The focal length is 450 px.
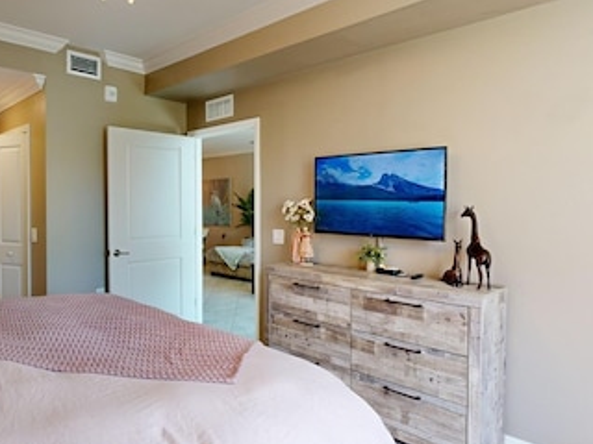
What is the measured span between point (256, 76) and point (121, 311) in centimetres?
218

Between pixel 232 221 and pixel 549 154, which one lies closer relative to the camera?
pixel 549 154

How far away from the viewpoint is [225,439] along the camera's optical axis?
3.51ft

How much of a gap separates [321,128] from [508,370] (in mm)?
1919

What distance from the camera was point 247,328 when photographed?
4767 mm

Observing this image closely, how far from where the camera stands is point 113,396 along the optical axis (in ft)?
3.95

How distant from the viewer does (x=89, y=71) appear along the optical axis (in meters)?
3.63

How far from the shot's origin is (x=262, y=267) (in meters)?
3.74

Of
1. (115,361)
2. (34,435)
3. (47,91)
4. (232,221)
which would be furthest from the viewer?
(232,221)

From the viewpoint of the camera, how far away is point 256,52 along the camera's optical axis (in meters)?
3.02

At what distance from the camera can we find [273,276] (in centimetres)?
305

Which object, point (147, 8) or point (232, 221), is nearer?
point (147, 8)

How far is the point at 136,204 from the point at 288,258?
1.45m

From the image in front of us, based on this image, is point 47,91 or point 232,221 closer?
point 47,91

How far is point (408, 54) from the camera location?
2852 mm

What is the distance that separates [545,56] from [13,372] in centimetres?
272

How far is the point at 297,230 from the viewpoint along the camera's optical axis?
3391mm

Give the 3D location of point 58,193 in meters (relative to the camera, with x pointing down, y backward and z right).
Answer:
(-0.24, -3.51, -1.96)

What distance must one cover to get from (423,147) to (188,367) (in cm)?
201

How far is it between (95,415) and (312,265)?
7.21 ft

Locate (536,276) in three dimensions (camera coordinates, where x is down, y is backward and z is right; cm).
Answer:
(28, -249, 123)

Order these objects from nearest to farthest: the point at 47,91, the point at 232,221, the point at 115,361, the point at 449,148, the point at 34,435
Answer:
the point at 34,435
the point at 115,361
the point at 449,148
the point at 47,91
the point at 232,221

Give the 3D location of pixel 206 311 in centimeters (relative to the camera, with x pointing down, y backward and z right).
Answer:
(109, -542, -112)
